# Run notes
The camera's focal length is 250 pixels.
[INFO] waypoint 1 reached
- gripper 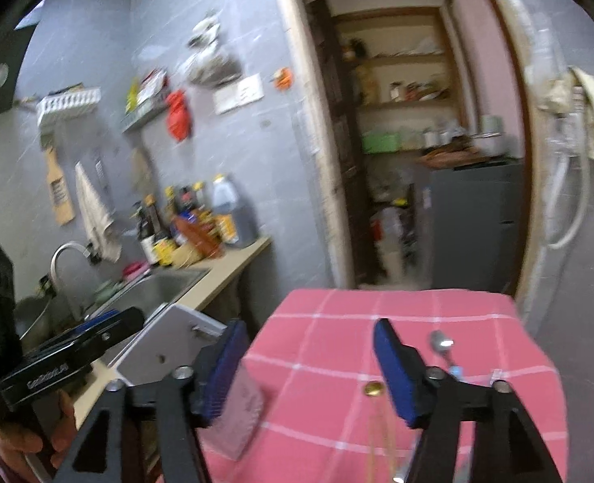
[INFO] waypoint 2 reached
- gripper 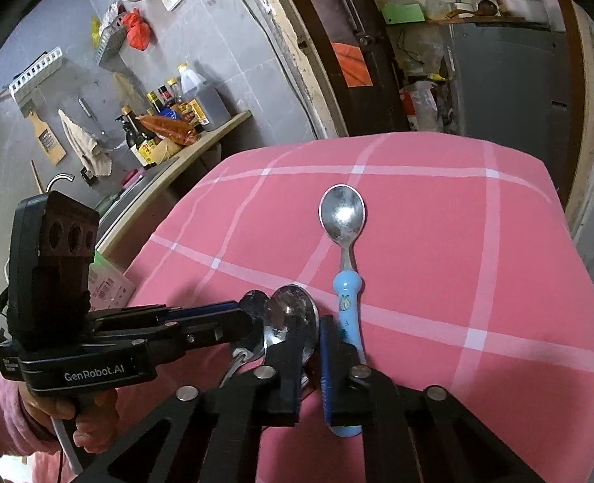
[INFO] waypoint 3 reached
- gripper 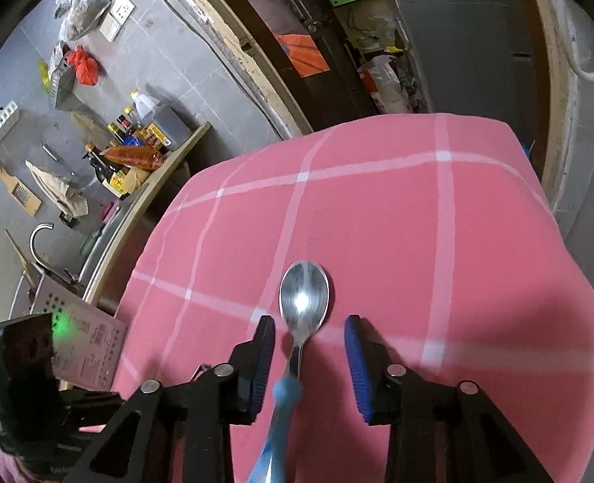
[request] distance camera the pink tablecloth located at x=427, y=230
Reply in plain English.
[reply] Approximately 10.7 cm.
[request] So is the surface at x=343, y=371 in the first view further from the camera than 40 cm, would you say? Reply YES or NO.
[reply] NO
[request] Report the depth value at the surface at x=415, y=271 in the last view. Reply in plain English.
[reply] Close to 10.2 cm.
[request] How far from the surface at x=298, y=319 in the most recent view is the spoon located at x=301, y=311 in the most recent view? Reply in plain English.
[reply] Straight line: 0.5 cm.
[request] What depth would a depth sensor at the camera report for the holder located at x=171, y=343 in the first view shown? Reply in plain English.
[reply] Its depth is about 24.6 cm.
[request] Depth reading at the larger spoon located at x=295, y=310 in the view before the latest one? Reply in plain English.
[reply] 11.9 cm.
